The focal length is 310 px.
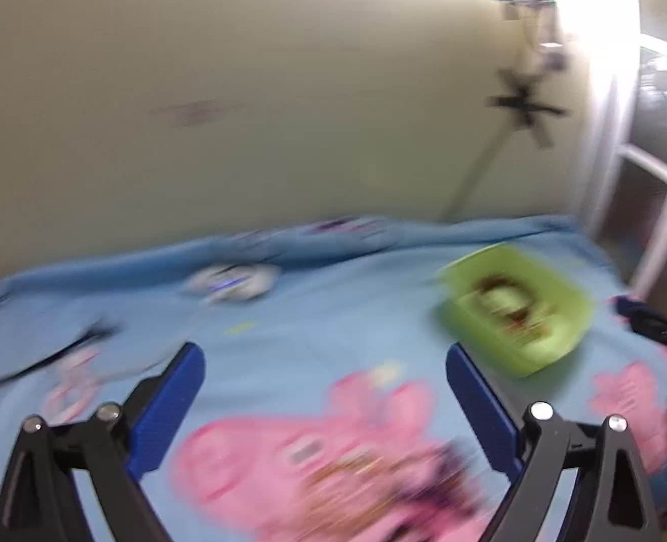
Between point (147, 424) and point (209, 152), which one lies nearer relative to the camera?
point (147, 424)

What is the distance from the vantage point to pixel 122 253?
34.4 centimetres

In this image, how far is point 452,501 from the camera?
176 mm

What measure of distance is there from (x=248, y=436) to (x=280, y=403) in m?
0.04

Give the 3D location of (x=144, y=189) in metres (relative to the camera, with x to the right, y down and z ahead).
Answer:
(-0.225, -0.096, 0.313)

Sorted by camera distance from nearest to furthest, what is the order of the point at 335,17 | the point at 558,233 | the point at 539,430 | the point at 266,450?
the point at 539,430, the point at 266,450, the point at 335,17, the point at 558,233

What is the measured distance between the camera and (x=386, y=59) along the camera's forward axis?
312 millimetres

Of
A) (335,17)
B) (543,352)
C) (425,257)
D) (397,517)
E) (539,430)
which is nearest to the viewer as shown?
(539,430)

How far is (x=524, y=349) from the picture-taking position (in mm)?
255

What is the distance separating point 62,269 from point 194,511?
355 millimetres

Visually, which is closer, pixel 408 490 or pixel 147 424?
pixel 147 424

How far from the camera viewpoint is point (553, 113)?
0.42m

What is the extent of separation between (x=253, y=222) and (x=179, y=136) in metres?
0.14

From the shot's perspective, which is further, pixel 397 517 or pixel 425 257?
pixel 425 257

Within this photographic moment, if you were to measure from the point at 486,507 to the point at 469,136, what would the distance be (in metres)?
0.46

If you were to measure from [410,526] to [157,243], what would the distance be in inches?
16.02

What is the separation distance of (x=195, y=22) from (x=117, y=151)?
0.17m

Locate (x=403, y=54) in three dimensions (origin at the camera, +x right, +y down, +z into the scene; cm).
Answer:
(9.0, -26.8, 31.3)

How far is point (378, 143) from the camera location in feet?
1.24

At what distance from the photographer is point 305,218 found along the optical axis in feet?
1.34

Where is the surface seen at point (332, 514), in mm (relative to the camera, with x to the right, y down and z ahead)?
(1, 174, 173)

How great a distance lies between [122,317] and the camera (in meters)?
0.30

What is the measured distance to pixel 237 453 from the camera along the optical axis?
0.678 feet
